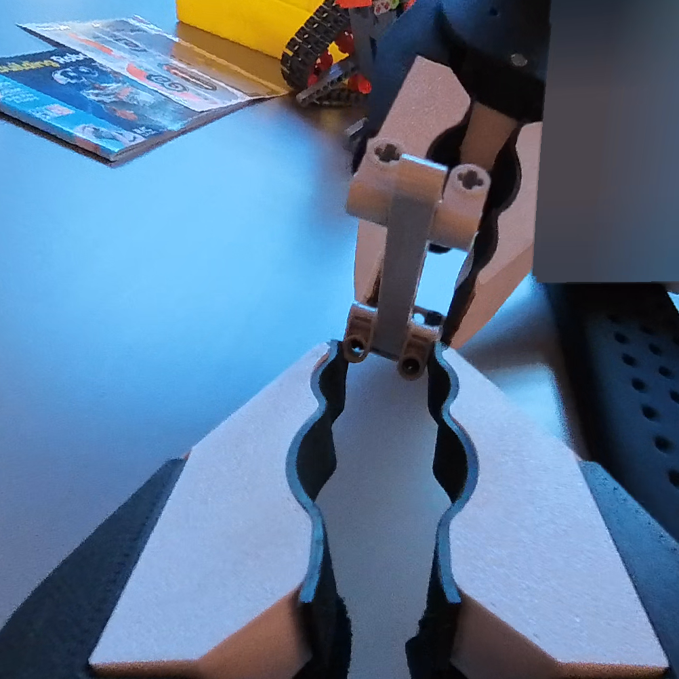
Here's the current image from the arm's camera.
[request] Please give distance of the spot at 119,253 from the spot at 616,531. I need it in m. Return JSON.
[reply] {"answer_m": 0.267}
[request] Please report the distance between the lens and the spot at 616,531. I need it in m. Return JSON.
[reply] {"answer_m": 0.074}
[request] Which is the more distant of the spot at 265,444 and the spot at 497,171? Return JSON.
[reply] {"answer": "spot at 497,171"}
[request] how far between the spot at 497,171 and the spot at 385,57
I need it in m. Return JSON.
[reply] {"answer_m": 0.056}
[request] Please estimate how far the spot at 127,199 lies from the spot at 505,165. I need it in m. Return JSON.
[reply] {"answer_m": 0.216}
[request] I want the depth gap: how far behind the spot at 385,57 is the spot at 119,253? I need it in m. Return JSON.
[reply] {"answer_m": 0.081}
[request] How much distance separates the camera from the spot at 505,165? I need it in m. Return JSON.
[reply] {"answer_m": 0.204}
[request] From this vantage point, how far off is the spot at 127,199? I need it in m. Return JSON.
[reply] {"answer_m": 0.327}
